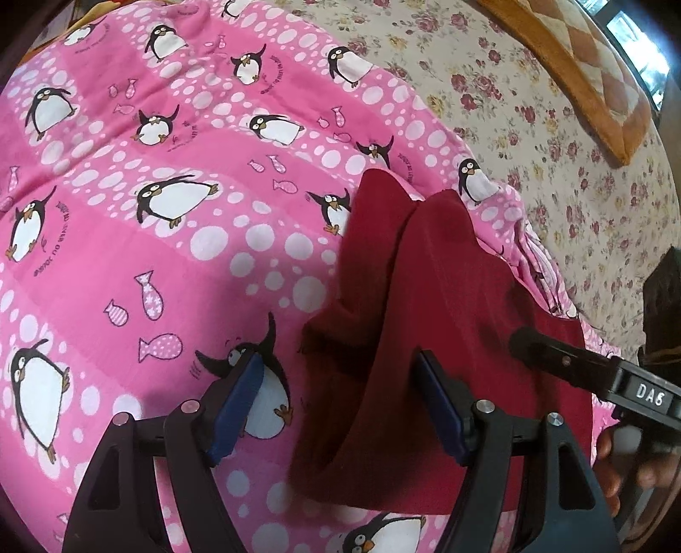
### Between pixel (x=358, y=222) and pixel (x=289, y=373), which is nearer the lens? Answer in a sentence.
Of pixel (x=289, y=373) and pixel (x=358, y=222), the one in front from the camera's view is pixel (x=289, y=373).

### In terms of distance from the camera, does pixel (x=496, y=86) exceed pixel (x=308, y=301)?
yes

### Pixel (x=486, y=315) is how far from the camera, in inches? Roughly is fine. Answer in a sentence.
The camera depth at pixel (x=486, y=315) is 7 inches.

### Measure the straight-line distance from pixel (x=486, y=315) to pixel (x=289, y=373). Give it in inches. Roughly is fine. Answer in a sentence.
A string stretched from pixel (x=486, y=315) to pixel (x=289, y=373) would measure 6 inches.

### What is the depth value of pixel (x=446, y=214), in inches? Roughly is fine. Answer in a sentence.
From the look of it, pixel (x=446, y=214) is 8 inches from the camera.

